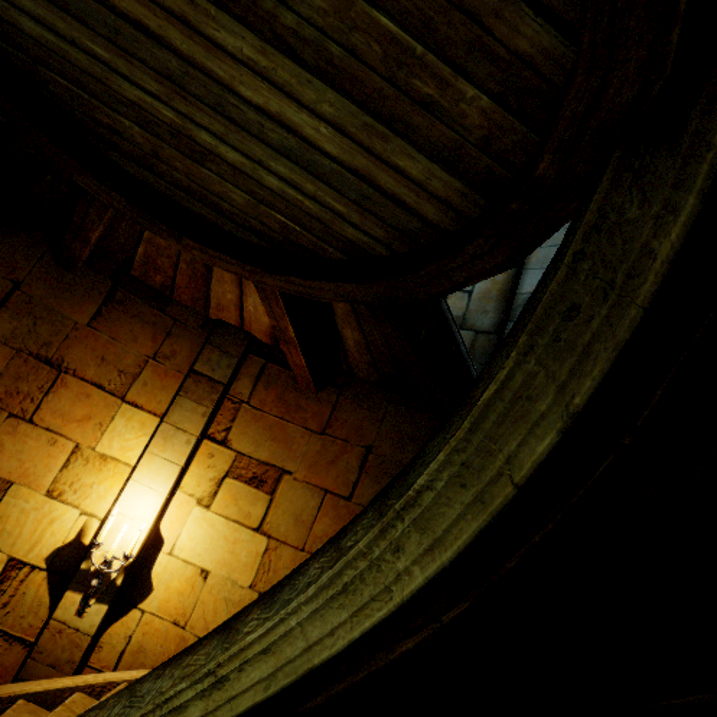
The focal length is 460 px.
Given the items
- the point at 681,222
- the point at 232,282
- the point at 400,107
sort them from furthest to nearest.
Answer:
the point at 232,282
the point at 400,107
the point at 681,222

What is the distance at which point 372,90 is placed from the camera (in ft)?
6.66

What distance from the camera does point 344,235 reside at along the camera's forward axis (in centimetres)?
303

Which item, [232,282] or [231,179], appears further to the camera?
[232,282]

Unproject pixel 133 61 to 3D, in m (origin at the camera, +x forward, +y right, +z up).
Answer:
(2.33, -1.19, 1.57)

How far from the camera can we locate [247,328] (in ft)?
19.5

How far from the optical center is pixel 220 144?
267cm

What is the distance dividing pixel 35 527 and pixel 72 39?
15.6 feet

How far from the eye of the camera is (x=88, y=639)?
4.60 meters

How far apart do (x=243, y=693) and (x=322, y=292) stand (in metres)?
2.44

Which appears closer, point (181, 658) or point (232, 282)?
point (181, 658)

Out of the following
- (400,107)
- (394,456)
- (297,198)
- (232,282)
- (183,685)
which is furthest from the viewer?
(394,456)

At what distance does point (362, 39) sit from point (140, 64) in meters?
1.29

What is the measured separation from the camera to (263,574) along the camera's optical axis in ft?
16.7

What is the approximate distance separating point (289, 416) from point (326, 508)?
1229 mm

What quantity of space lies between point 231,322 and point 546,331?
482 cm

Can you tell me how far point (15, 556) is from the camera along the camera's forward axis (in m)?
4.69

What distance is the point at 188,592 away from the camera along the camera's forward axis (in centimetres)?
501

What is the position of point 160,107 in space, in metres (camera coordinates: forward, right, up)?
(2.56, -1.15, 1.45)

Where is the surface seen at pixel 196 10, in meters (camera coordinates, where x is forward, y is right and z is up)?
(1.97, -0.72, 1.54)

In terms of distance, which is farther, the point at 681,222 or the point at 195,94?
the point at 195,94

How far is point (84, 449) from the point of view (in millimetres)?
5168

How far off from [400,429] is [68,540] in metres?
3.92
